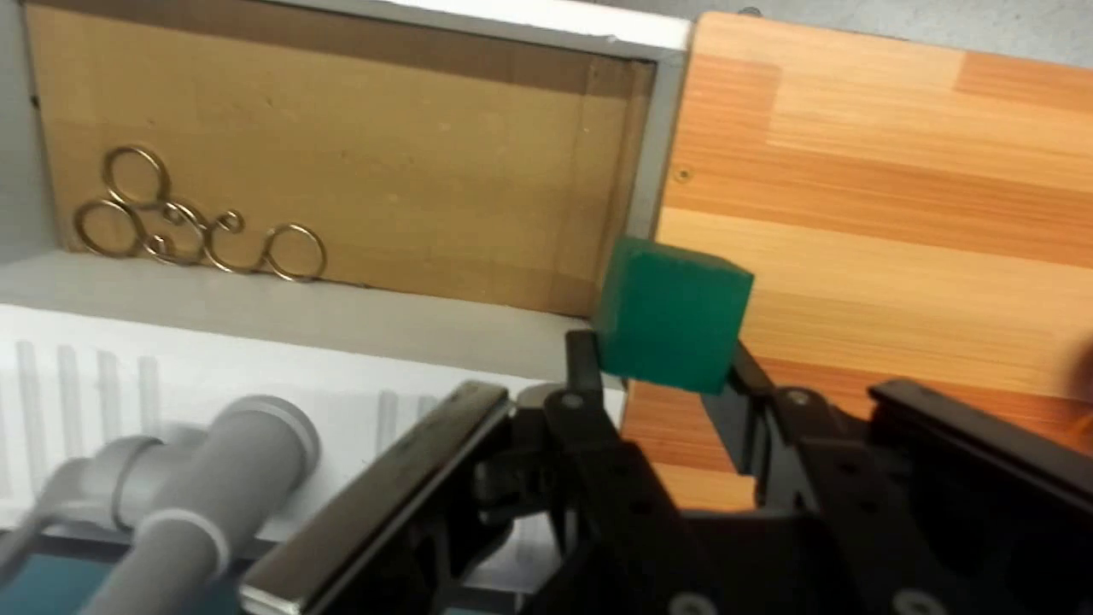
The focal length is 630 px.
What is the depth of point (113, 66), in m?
0.33
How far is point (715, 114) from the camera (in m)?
0.25
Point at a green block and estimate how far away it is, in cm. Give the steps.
Location: (673, 300)
Edge pixels: (652, 382), (686, 250)
Size in pixels = √((686 - 652)² + (382 - 250)²) = 136 px
Actual size ≈ 3.2 cm
Depth = focal length × actual size / size in pixels = 630 × 3.2 / 136 = 14.8 cm
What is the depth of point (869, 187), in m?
0.26
